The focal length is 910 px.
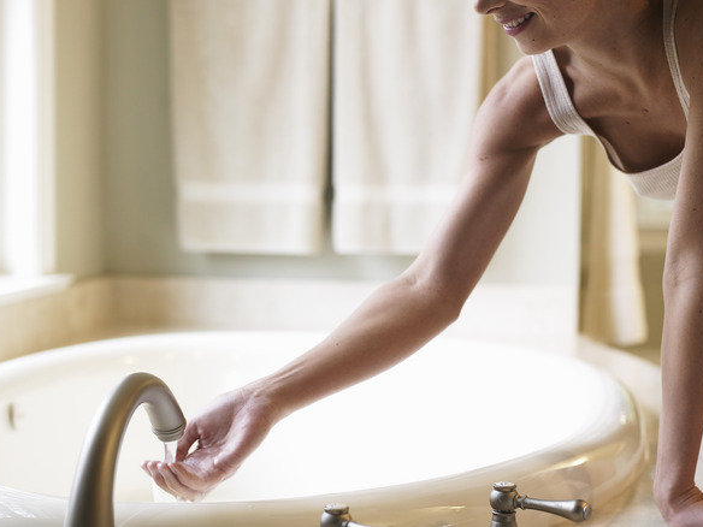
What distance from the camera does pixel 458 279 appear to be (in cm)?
122

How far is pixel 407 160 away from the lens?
2.34 m

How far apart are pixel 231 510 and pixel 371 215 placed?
1.53 metres

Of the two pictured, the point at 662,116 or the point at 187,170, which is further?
the point at 187,170

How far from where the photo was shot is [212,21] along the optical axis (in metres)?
2.40

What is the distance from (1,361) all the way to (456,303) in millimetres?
1166

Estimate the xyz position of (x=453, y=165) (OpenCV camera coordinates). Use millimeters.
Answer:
(260, -250, 2330)

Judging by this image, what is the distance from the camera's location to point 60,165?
90.4 inches

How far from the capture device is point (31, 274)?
218 centimetres

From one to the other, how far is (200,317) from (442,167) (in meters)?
0.78

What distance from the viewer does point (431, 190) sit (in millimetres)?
2347

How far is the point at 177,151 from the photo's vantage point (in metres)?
2.44

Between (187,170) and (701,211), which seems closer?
(701,211)

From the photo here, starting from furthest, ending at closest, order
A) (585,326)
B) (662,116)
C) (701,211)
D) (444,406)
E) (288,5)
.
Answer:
1. (585,326)
2. (288,5)
3. (444,406)
4. (662,116)
5. (701,211)

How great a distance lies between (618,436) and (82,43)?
5.74 feet

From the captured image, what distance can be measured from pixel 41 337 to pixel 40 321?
0.04m

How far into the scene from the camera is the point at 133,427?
6.18 feet

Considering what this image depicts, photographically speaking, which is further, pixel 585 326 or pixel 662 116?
pixel 585 326

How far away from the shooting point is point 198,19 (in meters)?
2.40

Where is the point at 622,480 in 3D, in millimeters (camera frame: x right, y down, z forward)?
(344, 275, 1160)

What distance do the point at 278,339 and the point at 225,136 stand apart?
64 cm

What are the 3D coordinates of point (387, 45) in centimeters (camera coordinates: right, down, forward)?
(9, -56, 232)

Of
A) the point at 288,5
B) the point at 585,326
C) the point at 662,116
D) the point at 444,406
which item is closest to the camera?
the point at 662,116
